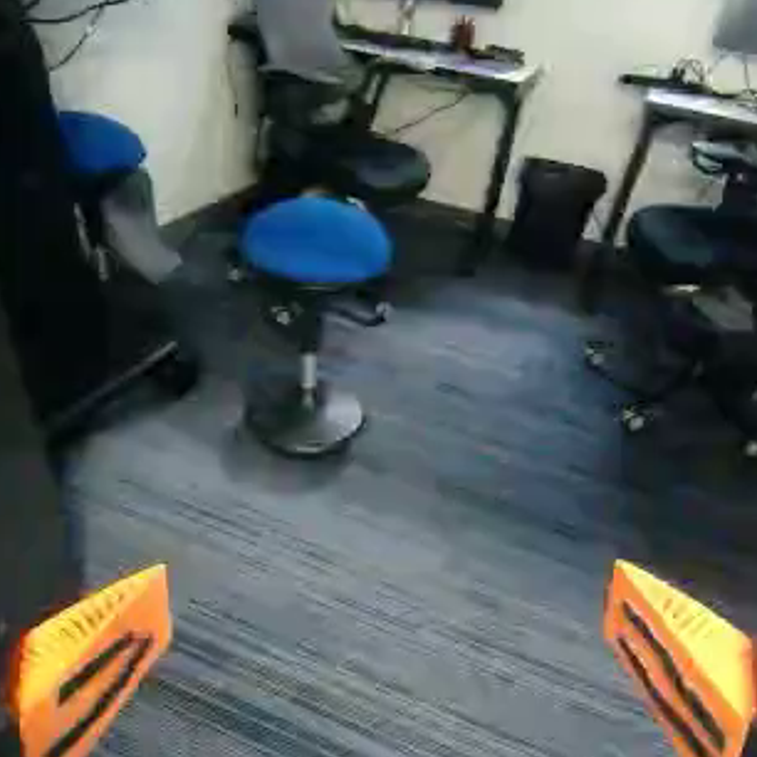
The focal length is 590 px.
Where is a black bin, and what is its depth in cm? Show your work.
Location: (562, 191)
Endpoints: (518, 208), (586, 221)
Span in pixels = √((586 − 518)² + (221 − 208)²) = 69 px
Physical span ≈ 30.2 cm
Depth = focal length × physical span / span in pixels = 590 × 30.2 / 69 = 258.2 cm
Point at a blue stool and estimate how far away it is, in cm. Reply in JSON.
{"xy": [315, 248], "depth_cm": 119.0}
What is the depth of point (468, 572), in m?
1.296
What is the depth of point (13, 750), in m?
0.116
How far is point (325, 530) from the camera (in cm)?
133.9
